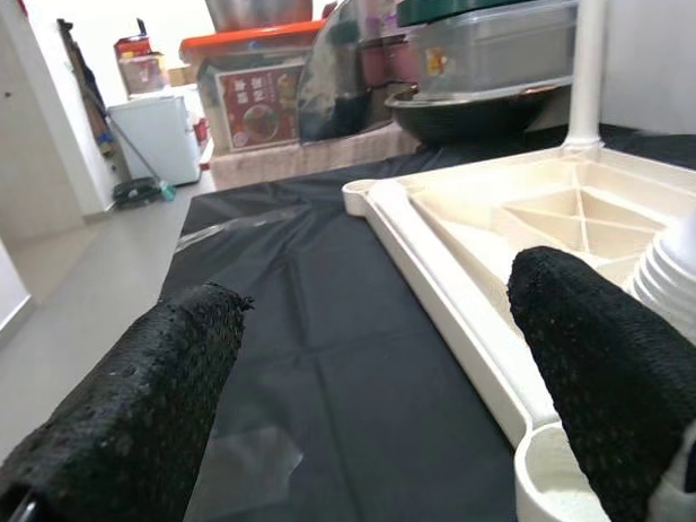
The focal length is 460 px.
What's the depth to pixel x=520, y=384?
Pixel x=520, y=384 sits about 26.0 cm away.
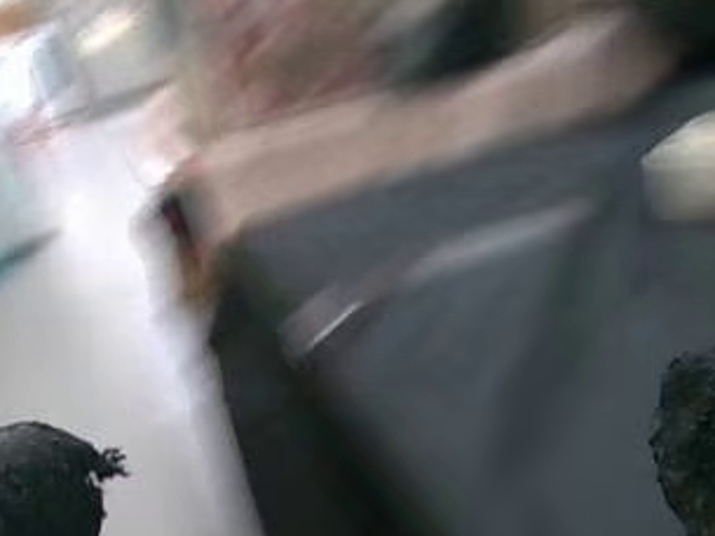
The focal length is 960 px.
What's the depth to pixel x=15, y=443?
Pixel x=15, y=443 sits about 8.7 cm away.
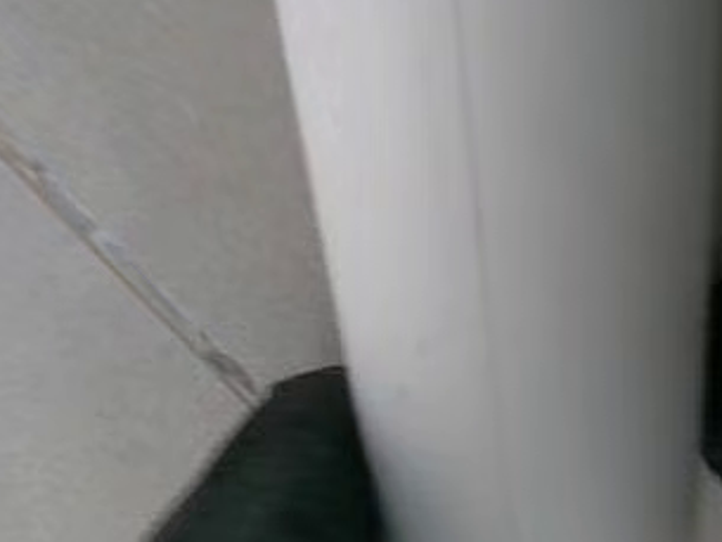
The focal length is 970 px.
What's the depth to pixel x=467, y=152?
Pixel x=467, y=152 sits about 6.3 cm away.
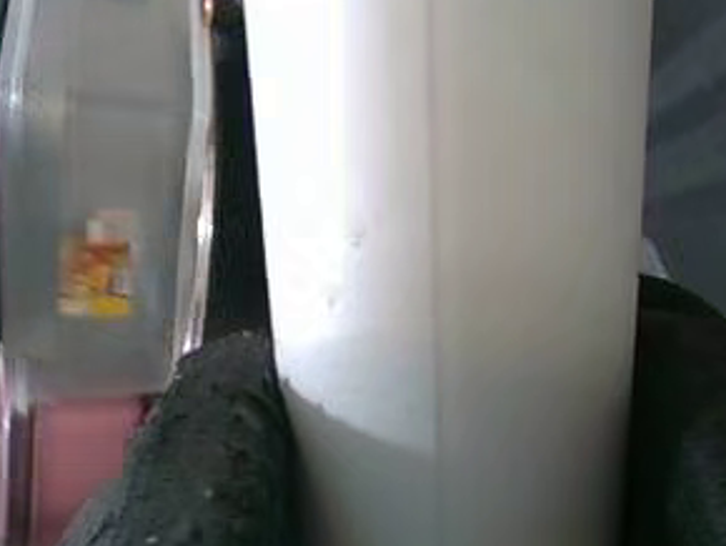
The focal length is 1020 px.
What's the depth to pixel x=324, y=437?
Pixel x=324, y=437 sits about 7.6 cm away.
